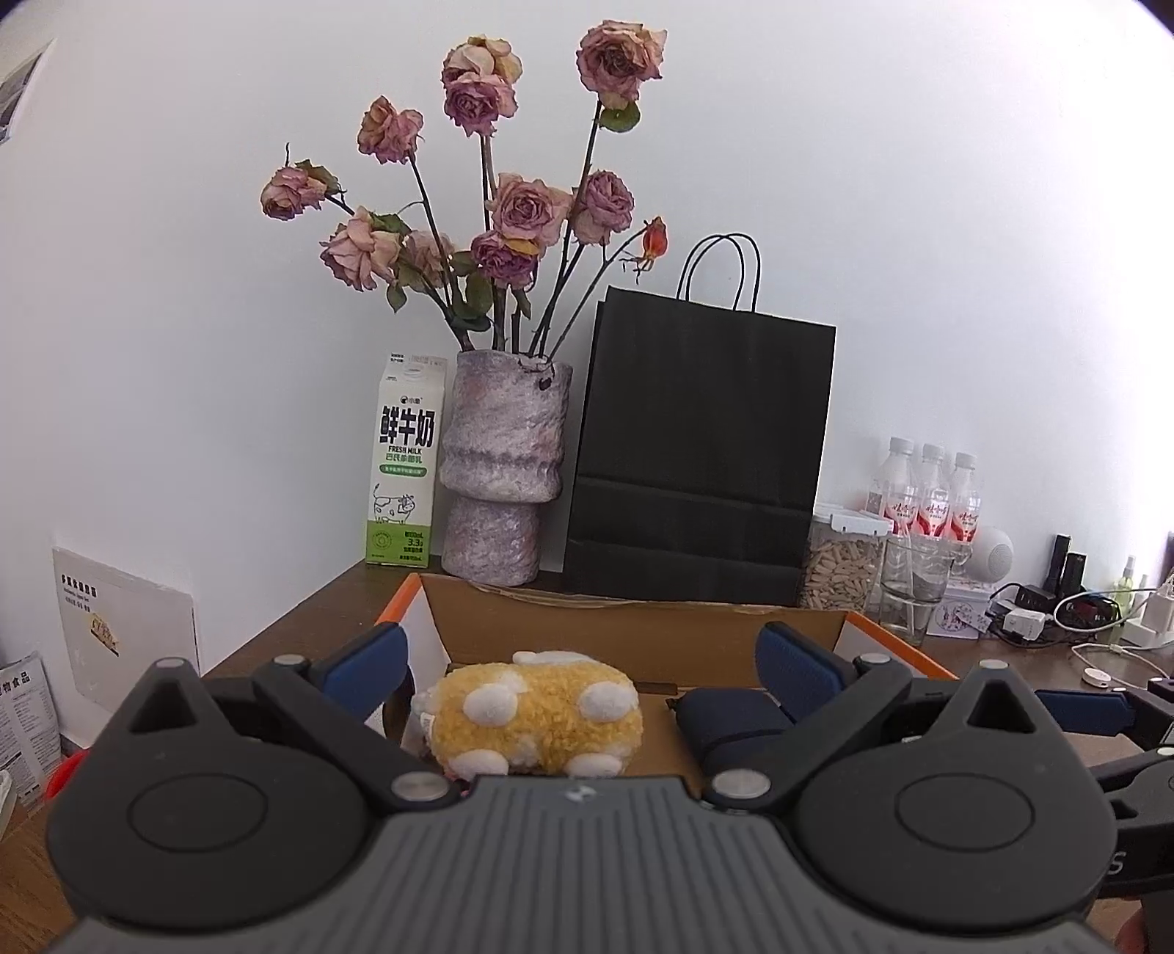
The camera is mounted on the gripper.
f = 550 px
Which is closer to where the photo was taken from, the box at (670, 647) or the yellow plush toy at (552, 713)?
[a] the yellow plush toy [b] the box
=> a
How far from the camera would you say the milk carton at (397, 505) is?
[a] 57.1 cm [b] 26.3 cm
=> a
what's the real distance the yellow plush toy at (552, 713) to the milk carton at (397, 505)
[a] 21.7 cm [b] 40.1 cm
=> b
